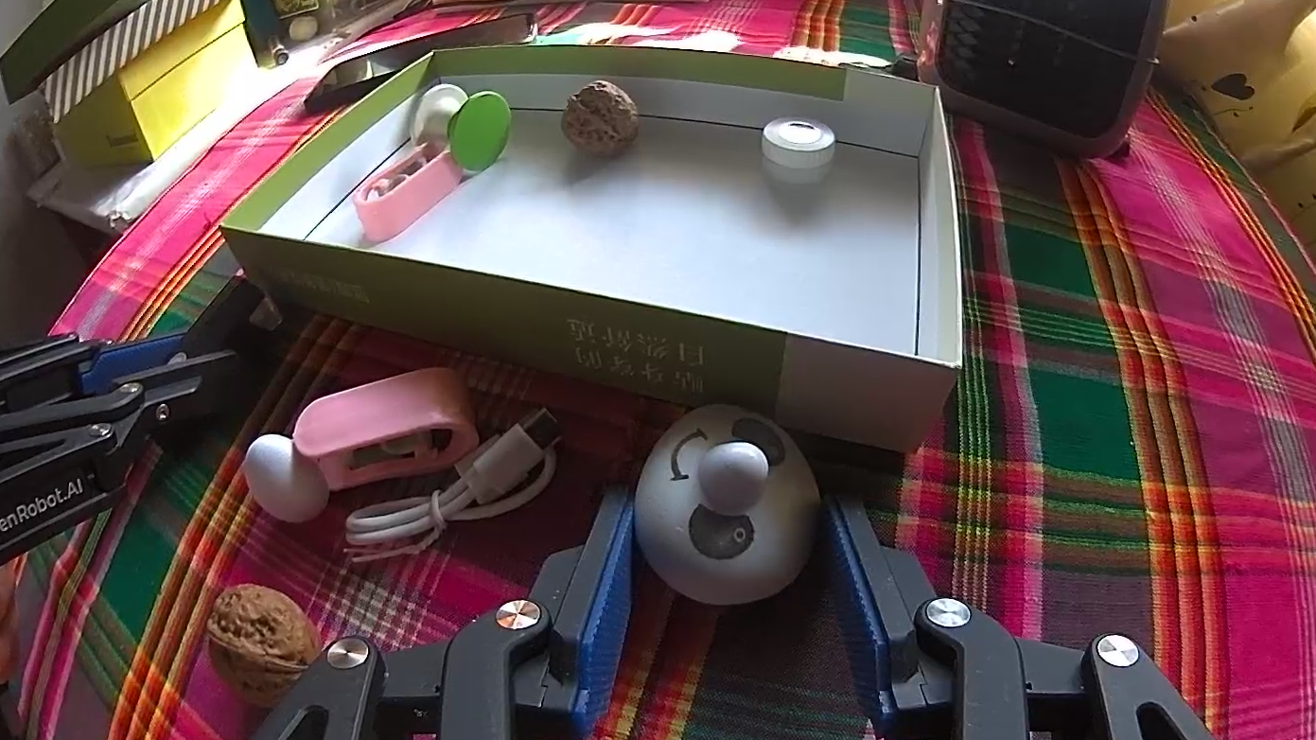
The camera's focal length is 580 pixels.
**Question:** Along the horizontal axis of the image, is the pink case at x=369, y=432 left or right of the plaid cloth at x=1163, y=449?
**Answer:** Left.

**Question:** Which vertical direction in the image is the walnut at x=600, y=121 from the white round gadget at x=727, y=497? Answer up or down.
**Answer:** Up.

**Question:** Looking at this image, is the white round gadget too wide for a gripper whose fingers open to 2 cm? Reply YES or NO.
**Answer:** YES.

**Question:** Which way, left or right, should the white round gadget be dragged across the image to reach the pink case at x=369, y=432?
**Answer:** Left.

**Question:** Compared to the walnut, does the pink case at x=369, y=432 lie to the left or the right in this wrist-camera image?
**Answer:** Left.

